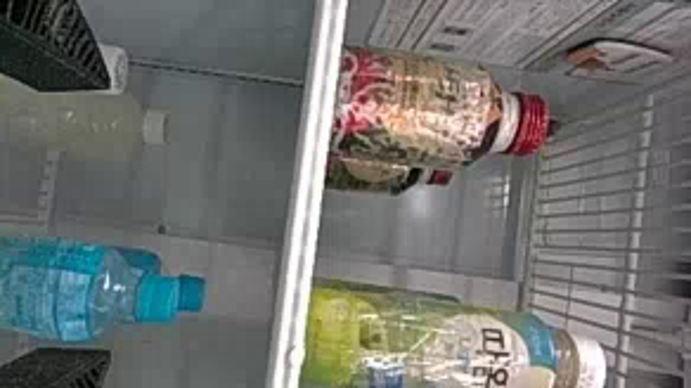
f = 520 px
What gripper opening do I need for the blue cap located at (157,304), in cm? 2.5 cm
